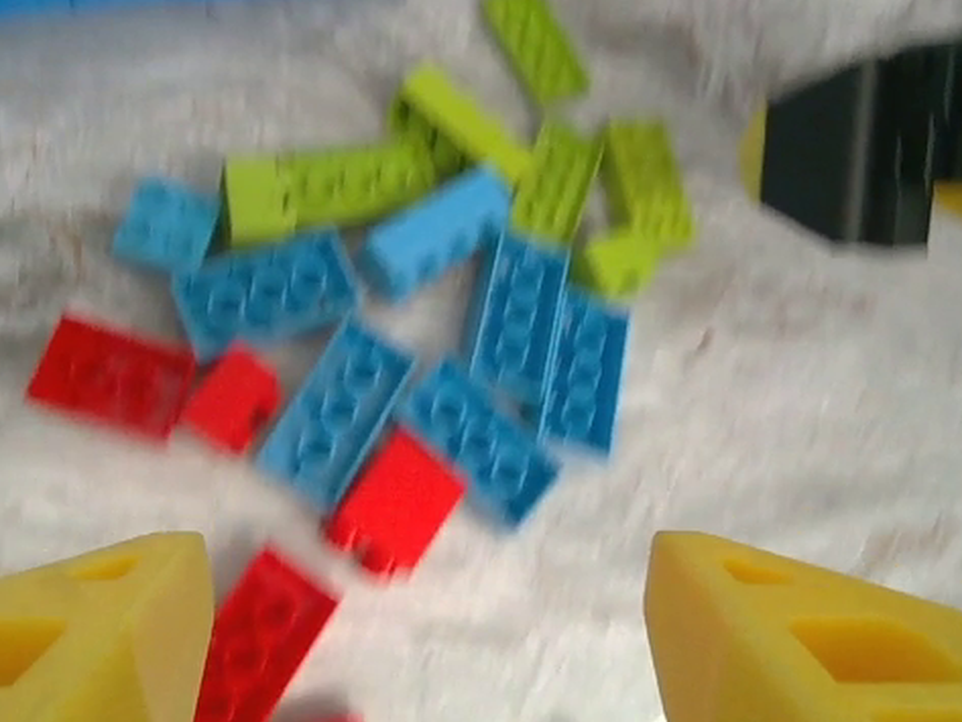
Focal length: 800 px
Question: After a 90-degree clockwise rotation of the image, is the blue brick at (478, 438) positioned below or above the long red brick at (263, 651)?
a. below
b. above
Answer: a.

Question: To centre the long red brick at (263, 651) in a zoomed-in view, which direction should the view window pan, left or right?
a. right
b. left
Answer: b.

